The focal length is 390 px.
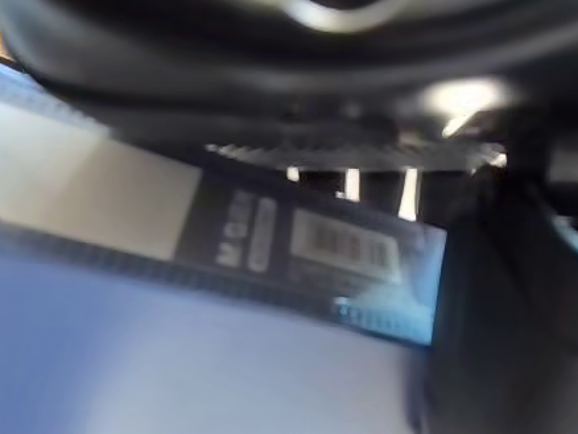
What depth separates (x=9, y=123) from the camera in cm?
8.0

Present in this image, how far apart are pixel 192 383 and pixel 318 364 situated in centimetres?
2.4

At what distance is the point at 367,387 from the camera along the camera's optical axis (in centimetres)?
7.3

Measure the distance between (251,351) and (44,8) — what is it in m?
0.06

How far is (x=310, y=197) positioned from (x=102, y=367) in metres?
0.05

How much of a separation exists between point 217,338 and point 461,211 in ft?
0.15

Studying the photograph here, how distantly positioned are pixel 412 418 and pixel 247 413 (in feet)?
0.11

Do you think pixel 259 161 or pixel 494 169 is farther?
pixel 259 161

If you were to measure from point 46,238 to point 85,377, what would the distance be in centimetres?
2.6

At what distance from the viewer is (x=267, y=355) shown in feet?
0.24

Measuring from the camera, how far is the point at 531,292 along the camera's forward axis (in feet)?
0.15

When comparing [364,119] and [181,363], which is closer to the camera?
[364,119]

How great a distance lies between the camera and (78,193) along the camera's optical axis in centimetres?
7.5

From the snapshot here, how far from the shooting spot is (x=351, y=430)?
7.7cm

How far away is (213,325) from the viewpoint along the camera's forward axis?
7.0cm

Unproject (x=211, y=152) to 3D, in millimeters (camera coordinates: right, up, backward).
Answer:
(-16, 13, -87)

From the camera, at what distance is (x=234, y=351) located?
72 millimetres

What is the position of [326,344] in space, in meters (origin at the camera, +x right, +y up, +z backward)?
(0.007, -0.024, -0.071)

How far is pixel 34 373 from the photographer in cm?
7.6

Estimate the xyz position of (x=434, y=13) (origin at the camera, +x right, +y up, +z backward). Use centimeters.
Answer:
(1.7, 2.4, -4.6)

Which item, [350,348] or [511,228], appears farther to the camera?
[350,348]
